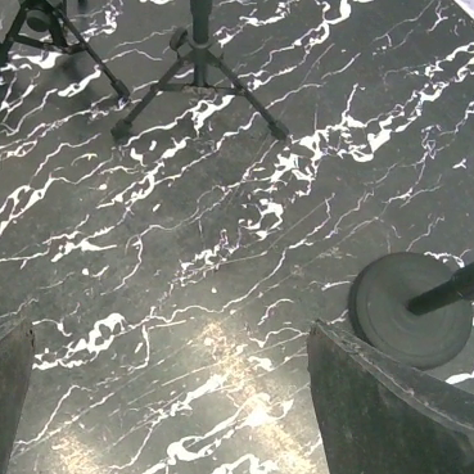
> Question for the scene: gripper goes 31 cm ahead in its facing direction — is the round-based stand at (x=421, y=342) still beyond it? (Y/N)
N
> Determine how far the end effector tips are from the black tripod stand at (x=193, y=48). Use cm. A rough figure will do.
38 cm
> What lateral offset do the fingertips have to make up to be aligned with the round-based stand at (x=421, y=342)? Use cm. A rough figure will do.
Right: 22 cm
